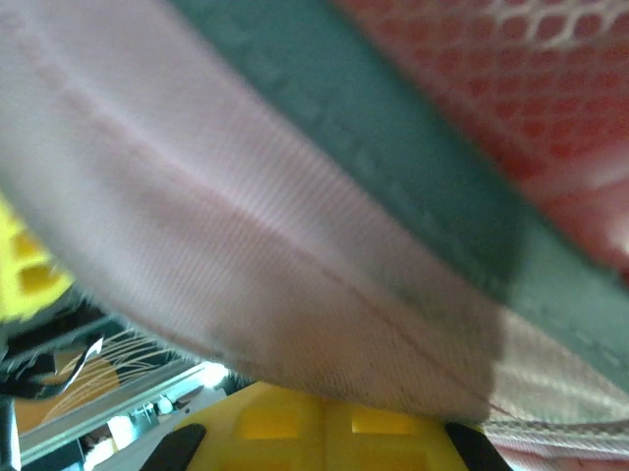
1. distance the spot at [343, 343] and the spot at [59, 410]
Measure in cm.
78.6 centimeters
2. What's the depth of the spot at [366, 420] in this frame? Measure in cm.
6.5 centimeters
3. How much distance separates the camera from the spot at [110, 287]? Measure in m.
0.067 meters
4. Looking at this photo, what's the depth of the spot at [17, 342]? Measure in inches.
4.4 inches
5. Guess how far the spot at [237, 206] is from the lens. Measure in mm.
55 millimeters
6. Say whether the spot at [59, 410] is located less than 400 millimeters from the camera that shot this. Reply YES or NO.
NO
